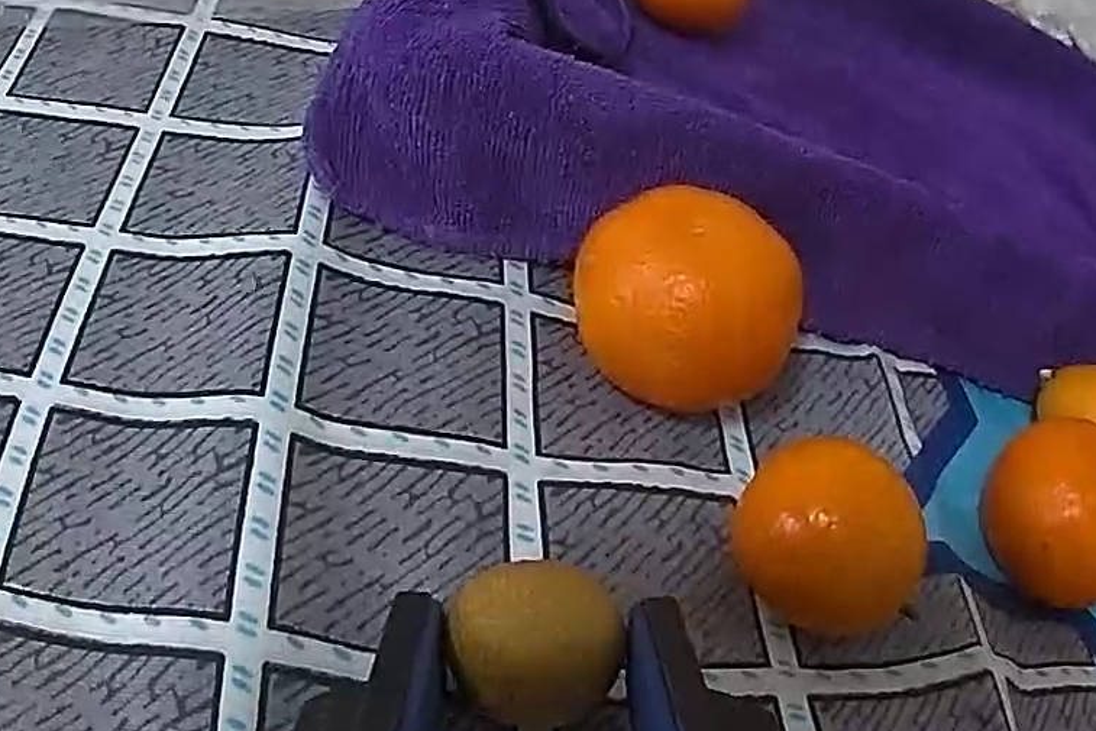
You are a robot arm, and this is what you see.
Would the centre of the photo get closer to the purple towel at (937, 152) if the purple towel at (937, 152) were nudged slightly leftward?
yes

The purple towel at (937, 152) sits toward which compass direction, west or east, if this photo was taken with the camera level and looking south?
west

